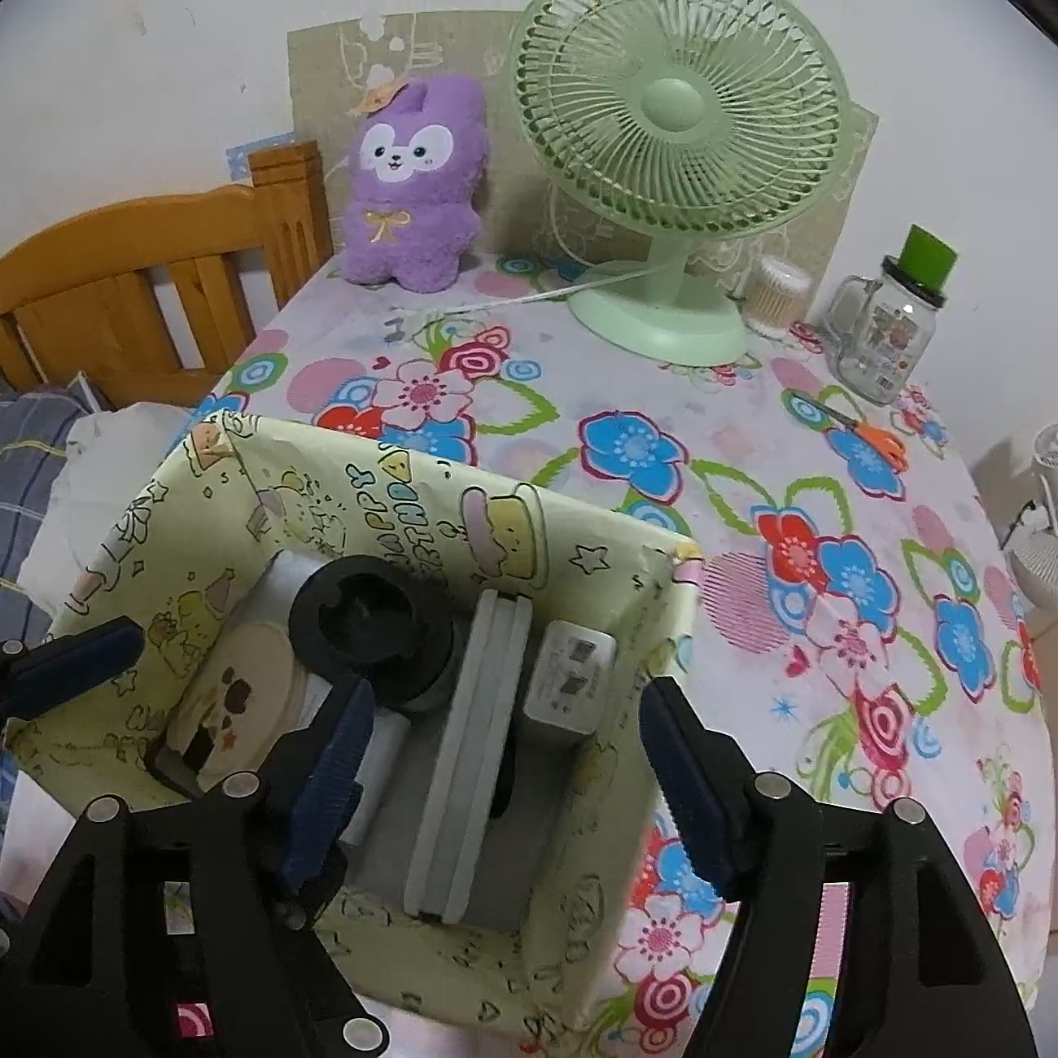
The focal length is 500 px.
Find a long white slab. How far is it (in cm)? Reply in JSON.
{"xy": [465, 758], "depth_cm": 15.5}
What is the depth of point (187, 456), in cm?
16.4
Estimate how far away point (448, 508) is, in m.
0.171
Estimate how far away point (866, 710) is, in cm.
21.7
